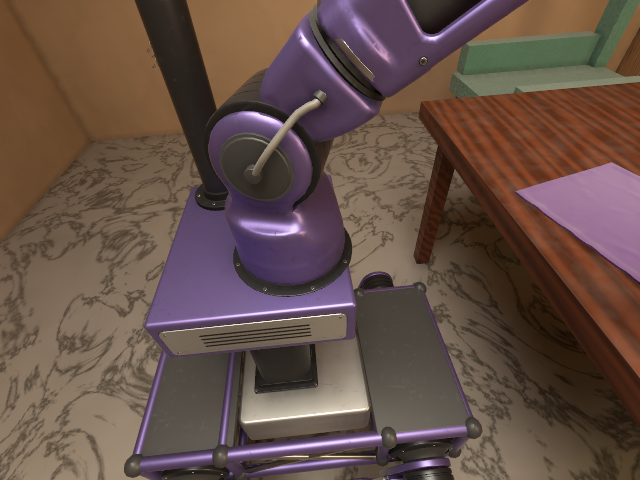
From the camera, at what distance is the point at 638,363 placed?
45.8cm

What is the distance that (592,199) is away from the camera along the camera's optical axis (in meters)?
0.711

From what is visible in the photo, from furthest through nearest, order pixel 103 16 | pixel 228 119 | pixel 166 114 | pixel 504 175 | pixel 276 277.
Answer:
pixel 166 114 → pixel 103 16 → pixel 504 175 → pixel 276 277 → pixel 228 119

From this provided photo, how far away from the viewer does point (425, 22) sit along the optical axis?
208mm

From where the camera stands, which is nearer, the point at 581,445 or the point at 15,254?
the point at 581,445

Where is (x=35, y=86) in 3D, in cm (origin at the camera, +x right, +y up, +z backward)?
(-198.2, 107.0, -223.6)

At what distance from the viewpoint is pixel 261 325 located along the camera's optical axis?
368mm

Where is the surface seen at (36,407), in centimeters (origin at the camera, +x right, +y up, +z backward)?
(-106.2, -62.7, -120.2)

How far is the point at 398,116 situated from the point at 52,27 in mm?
2610

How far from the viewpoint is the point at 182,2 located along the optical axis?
342 millimetres

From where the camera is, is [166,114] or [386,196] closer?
[386,196]

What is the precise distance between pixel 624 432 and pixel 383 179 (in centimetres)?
160.0

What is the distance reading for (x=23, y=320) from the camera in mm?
1484

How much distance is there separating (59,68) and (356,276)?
2.673 meters

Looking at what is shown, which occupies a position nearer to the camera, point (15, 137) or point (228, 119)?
point (228, 119)

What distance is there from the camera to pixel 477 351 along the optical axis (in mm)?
1263

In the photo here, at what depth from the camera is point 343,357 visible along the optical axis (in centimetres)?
68.9

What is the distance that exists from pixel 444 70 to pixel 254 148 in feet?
9.465

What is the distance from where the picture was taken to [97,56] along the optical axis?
233.6 cm

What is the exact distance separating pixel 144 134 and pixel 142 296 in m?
1.821

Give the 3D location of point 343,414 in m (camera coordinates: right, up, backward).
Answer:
(0.045, -0.333, -0.613)

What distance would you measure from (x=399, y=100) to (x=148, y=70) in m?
2.005

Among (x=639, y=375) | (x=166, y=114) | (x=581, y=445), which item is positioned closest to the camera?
(x=639, y=375)
